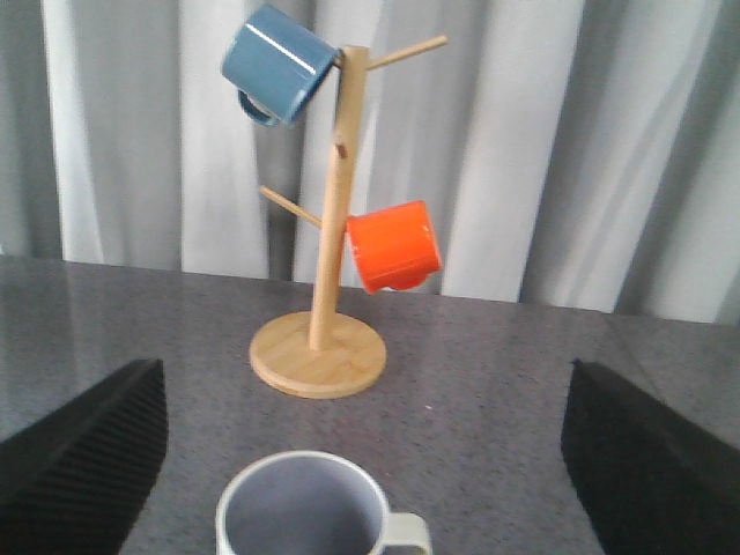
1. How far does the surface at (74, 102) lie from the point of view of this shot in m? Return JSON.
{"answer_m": 0.576}
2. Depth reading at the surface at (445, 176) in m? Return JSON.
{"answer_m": 0.655}
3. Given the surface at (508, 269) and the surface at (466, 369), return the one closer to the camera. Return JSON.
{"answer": "surface at (466, 369)"}
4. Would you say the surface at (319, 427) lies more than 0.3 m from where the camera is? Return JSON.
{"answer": true}
